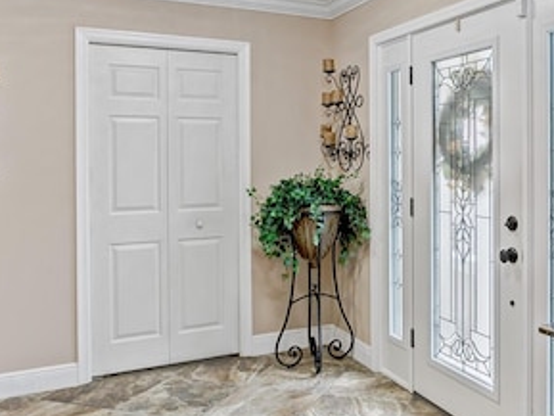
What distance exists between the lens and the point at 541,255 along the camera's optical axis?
2550 mm

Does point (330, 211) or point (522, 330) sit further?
point (330, 211)

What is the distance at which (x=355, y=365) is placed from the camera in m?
4.21

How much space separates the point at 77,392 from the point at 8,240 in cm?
96

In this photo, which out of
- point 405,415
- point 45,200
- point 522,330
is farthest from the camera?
point 45,200

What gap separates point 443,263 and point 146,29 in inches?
94.2

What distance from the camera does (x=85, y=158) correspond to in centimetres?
408

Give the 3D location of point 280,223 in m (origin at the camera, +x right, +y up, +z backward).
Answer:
(0.04, -0.09, -4.07)

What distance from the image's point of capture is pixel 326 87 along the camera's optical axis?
4.51 m

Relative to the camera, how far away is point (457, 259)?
10.5 ft

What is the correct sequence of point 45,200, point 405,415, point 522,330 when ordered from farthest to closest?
1. point 45,200
2. point 405,415
3. point 522,330

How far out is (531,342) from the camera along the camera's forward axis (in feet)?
8.65

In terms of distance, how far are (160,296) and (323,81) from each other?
1830mm

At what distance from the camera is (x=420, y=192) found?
3.45m

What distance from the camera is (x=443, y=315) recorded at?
10.9 ft

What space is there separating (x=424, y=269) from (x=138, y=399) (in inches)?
69.5

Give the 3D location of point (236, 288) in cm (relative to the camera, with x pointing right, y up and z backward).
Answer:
(-25, -54, -449)

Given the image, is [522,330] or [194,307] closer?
[522,330]

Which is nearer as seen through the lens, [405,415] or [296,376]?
[405,415]

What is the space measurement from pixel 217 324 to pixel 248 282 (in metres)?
0.34

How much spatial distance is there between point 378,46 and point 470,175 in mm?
1211

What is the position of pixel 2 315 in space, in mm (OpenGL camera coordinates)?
(-1519, -589, -4023)

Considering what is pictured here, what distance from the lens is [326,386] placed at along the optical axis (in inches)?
152
